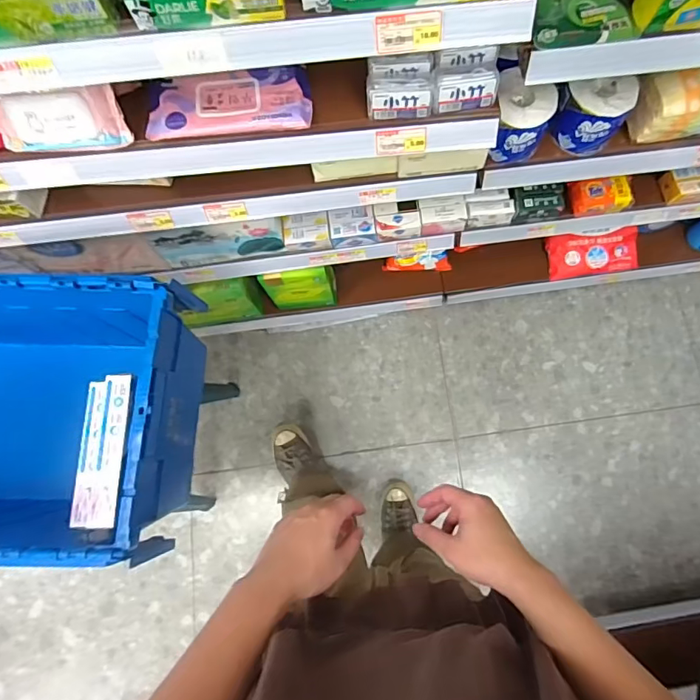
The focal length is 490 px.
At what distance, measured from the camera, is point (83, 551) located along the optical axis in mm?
753

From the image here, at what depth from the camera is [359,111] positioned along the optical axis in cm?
65.9

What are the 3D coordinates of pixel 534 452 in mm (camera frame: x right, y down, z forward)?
(603, 325, 1591)

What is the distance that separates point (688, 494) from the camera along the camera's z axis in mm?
1554

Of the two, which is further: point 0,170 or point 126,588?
point 126,588

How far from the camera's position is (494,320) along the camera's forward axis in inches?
64.80

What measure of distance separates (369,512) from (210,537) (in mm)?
491

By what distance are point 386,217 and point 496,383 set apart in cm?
78.9

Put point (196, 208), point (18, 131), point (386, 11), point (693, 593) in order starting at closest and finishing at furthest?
point (386, 11), point (18, 131), point (196, 208), point (693, 593)

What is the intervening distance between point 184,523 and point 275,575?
3.876 feet

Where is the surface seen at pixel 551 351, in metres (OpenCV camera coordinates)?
(0.688, 0.001, 1.631)

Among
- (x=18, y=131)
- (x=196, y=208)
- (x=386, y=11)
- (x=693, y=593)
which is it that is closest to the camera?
(x=386, y=11)

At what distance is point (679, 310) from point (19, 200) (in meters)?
1.878

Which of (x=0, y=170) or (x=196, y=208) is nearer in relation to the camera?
(x=0, y=170)

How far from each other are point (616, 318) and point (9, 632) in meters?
2.174

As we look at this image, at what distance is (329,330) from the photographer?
1683mm

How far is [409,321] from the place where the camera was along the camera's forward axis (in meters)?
1.676

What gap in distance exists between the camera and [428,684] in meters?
0.398

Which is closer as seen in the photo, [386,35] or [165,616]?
[386,35]

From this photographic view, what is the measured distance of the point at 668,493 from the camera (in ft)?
5.120

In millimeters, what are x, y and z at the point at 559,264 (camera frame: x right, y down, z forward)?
(643, -264, 1445)

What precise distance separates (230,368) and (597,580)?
134.2cm

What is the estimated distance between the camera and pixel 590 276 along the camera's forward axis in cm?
148.8
